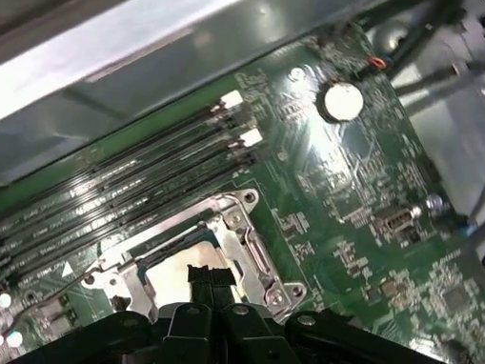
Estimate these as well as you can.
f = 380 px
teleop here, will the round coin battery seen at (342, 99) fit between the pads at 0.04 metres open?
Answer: Yes.
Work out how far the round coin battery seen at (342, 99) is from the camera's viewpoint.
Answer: Maybe 20 centimetres.
